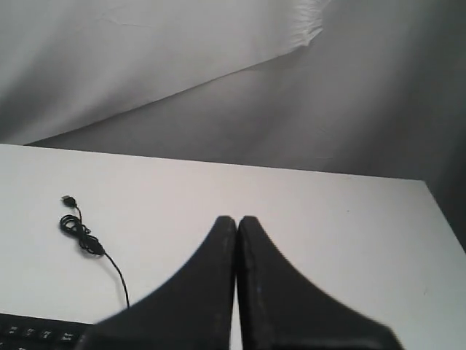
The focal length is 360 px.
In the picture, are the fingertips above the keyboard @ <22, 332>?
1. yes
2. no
1. yes
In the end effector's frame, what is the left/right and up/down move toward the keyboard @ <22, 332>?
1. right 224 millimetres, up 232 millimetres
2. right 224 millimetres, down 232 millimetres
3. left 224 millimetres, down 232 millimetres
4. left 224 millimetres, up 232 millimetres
3. left 224 millimetres, down 232 millimetres
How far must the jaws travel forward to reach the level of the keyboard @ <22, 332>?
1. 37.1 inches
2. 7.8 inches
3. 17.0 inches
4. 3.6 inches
2. 7.8 inches
